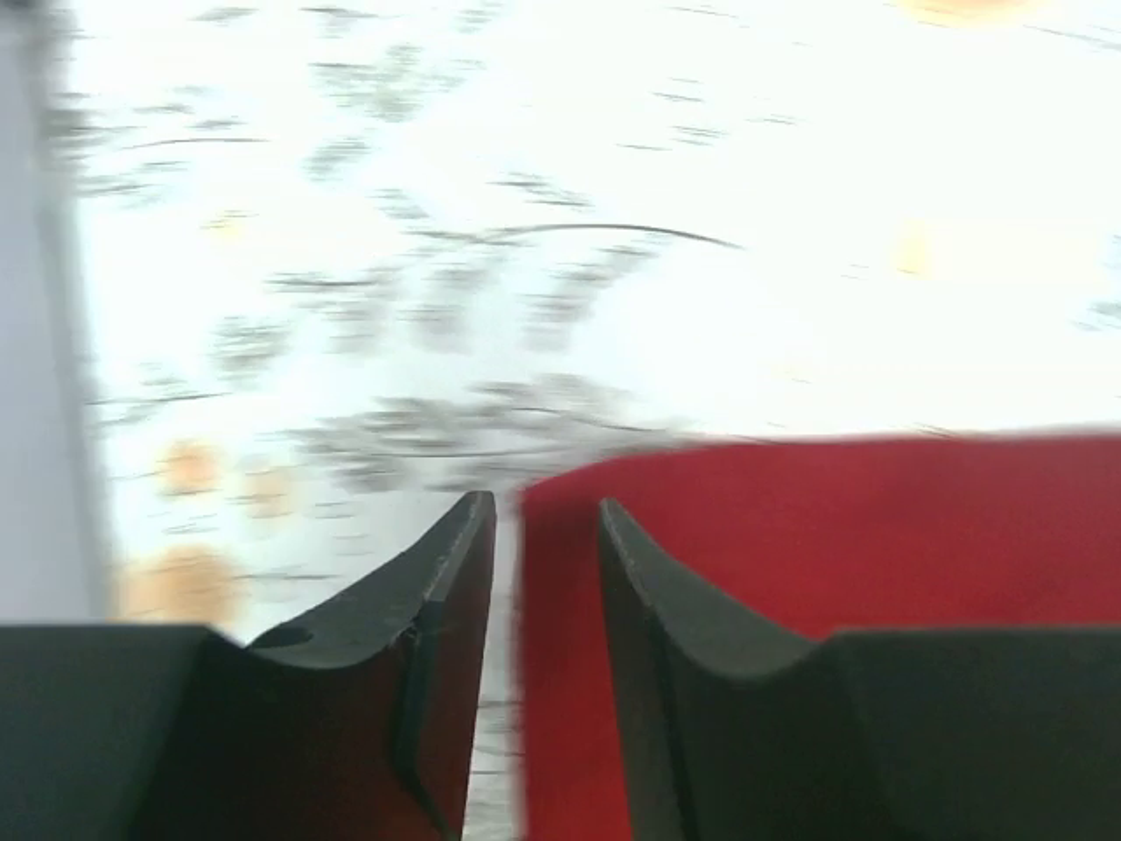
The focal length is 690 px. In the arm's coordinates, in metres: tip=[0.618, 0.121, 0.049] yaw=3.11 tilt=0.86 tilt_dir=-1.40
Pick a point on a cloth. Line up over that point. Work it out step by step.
Cloth: pixel (916, 533)
Where the gripper would land: (562, 495)
Gap right in the picture: about 0.084 m
Gap up in the picture: about -0.007 m
Picture right, in the arm's axes = (cos(yaw), sin(yaw)) = (cos(3.11), sin(3.11)) = (-1.000, 0.032)
Picture up, in the arm's axes = (-sin(yaw), cos(yaw)) = (-0.032, -1.000)
Move = gap right * picture right + gap up * picture up = 0.084 * (-1.000, 0.032) + (-0.007) * (-0.032, -1.000) = (-0.084, 0.010) m
Goal = tip + move = (0.618, 0.121) + (-0.084, 0.010) = (0.534, 0.131) m
Distance to move = sqrt((-0.084)^2 + 0.010^2) = 0.085 m
Already lined up (within 0.02 m)? 0.085 >= 0.02, so no
